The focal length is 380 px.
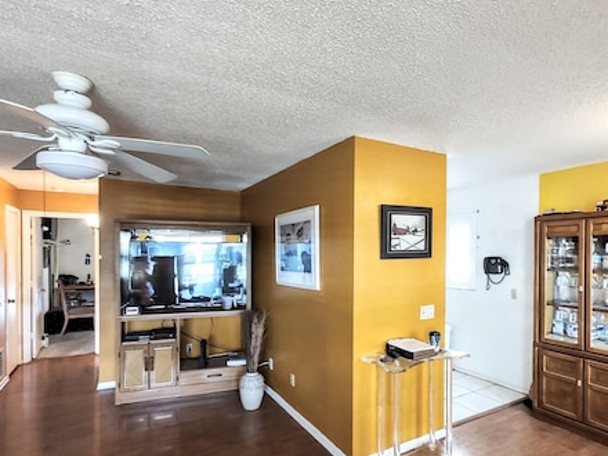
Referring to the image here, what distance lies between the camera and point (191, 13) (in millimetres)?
1423

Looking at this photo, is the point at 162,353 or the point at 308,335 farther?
the point at 162,353

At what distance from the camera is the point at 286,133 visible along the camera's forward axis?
2.75 meters

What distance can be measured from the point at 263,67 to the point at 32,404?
4.32 m

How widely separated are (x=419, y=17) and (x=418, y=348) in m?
2.01

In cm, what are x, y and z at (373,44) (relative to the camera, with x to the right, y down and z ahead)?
(30, -74, 156)

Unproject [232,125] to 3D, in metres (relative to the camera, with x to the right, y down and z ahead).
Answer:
(-0.45, -0.67, 2.63)

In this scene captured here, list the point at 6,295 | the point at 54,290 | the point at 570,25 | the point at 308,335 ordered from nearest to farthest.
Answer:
the point at 570,25 < the point at 308,335 < the point at 6,295 < the point at 54,290

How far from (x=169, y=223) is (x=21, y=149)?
1.33 metres

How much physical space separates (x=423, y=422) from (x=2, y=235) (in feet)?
16.5

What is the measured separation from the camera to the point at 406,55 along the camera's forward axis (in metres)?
1.63

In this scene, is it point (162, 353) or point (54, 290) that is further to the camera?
point (54, 290)

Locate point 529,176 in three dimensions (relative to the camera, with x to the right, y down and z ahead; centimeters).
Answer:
(247, -56, 387)

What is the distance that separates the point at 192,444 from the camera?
3117 millimetres

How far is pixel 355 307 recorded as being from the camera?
2.67 metres

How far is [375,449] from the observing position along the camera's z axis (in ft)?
8.86

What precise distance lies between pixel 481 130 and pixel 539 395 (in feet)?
8.49

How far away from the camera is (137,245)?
422 cm

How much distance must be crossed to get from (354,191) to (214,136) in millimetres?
1088

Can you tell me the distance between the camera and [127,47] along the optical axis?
168 centimetres

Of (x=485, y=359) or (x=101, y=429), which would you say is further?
(x=485, y=359)

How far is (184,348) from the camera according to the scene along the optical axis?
15.8ft

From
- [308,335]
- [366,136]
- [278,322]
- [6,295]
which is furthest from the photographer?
[6,295]
